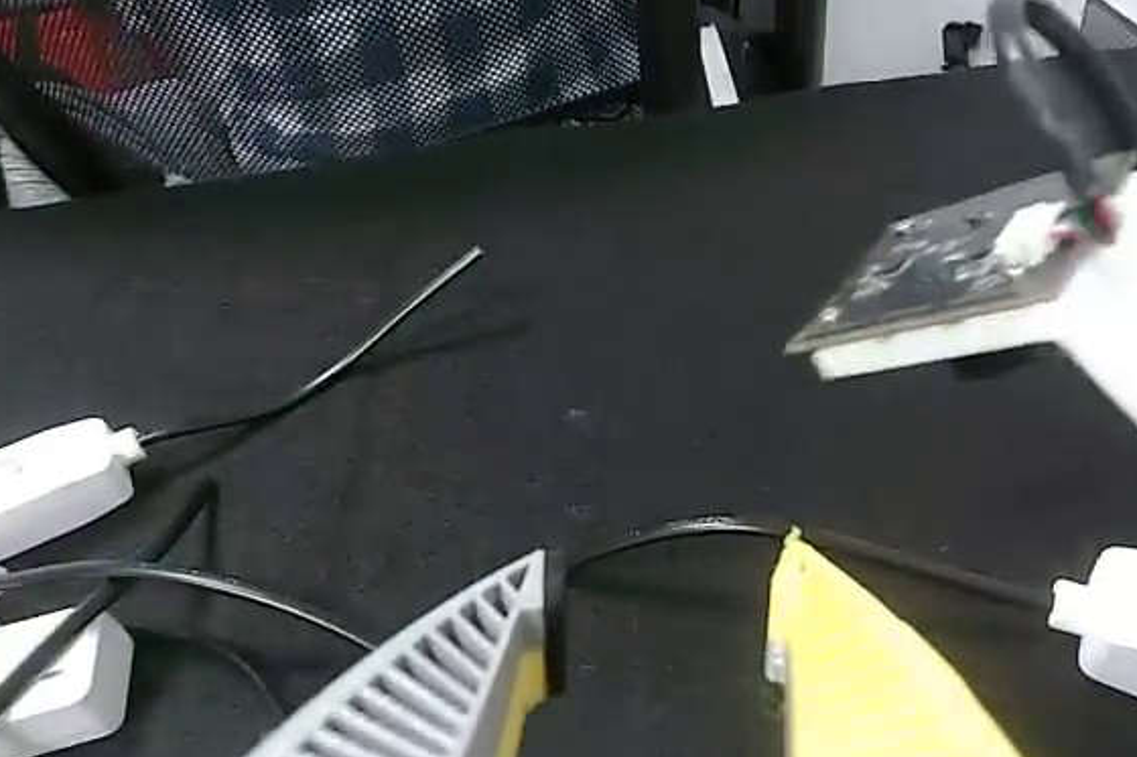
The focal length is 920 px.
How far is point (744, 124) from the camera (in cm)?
40.5
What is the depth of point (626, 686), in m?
0.221
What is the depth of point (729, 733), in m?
0.210
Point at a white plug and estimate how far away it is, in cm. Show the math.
Location: (61, 477)
Edge pixels: (31, 438), (69, 529)
Apparent size = √((69 - 31)² + (529 - 438)²) = 99 px
Real size ≈ 3.1 cm
Distance from the camera = focal length × real size / apparent size = 920 × 3.1 / 99 = 28.8 cm
